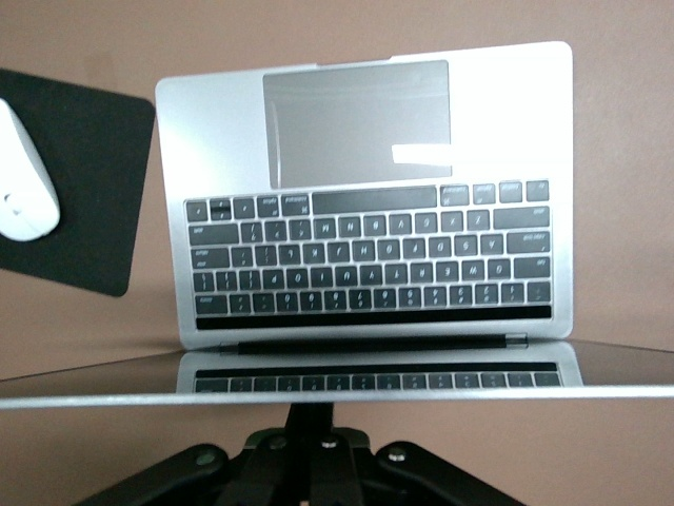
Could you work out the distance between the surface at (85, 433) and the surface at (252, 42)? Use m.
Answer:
0.355 m.
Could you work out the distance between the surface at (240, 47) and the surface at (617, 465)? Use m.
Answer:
0.431 m.
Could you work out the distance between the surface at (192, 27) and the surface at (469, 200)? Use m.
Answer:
0.247 m.
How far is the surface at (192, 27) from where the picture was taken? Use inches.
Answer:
12.2 in.
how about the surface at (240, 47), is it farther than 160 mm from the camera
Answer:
Yes.
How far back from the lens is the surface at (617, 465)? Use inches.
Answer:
12.3 in.
